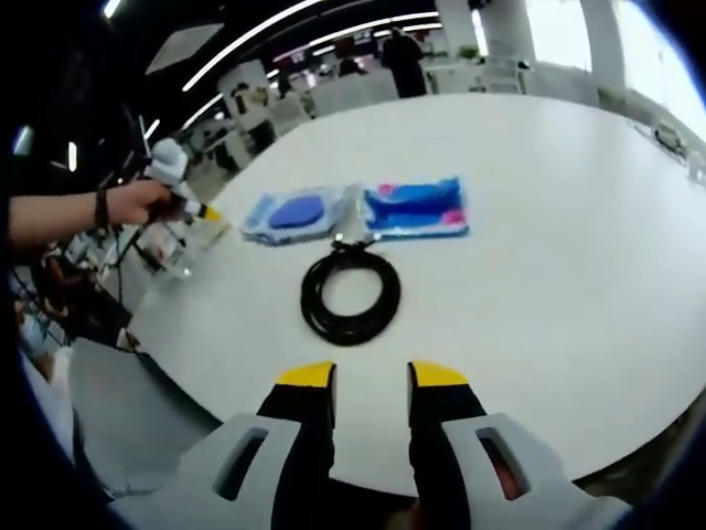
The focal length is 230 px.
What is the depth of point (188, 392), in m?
0.20
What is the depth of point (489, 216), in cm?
25.7
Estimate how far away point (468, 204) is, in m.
0.28
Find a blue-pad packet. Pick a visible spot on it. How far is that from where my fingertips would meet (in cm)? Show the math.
Where the fingertips would meet: pixel (384, 354), depth: about 12.8 cm
Blue-pad packet: pixel (395, 210), depth: about 29.1 cm
Forward = object depth - fingertip depth = 29.1 - 12.8 = 16.3 cm
Right of the fingertips: about 2.8 cm
Down from the fingertips: about -11.7 cm
Total distance = sqrt(forward^2 + right^2 + down^2) = sqrt(16.3^2 + 2.8^2 + (-11.7)^2) = 20.3 cm
